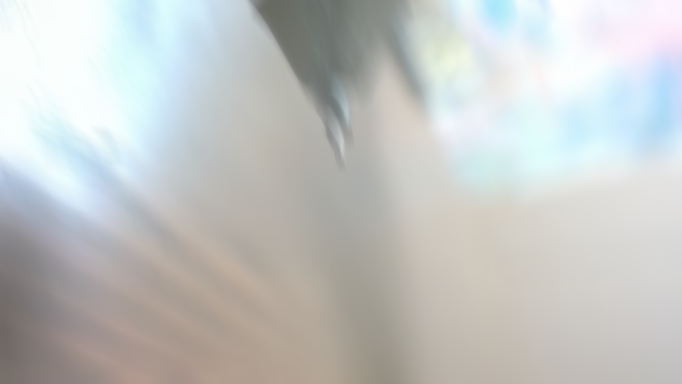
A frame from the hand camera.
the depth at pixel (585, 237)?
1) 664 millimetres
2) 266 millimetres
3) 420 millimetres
1
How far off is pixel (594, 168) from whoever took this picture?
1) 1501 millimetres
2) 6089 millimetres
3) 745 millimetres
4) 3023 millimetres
3
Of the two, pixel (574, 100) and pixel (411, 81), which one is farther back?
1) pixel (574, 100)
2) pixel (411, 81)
1
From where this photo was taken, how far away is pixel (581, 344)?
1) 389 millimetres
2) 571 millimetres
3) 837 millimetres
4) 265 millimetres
2
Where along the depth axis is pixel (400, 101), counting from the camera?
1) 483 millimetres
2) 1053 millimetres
1
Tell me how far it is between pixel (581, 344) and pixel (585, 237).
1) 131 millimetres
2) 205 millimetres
2
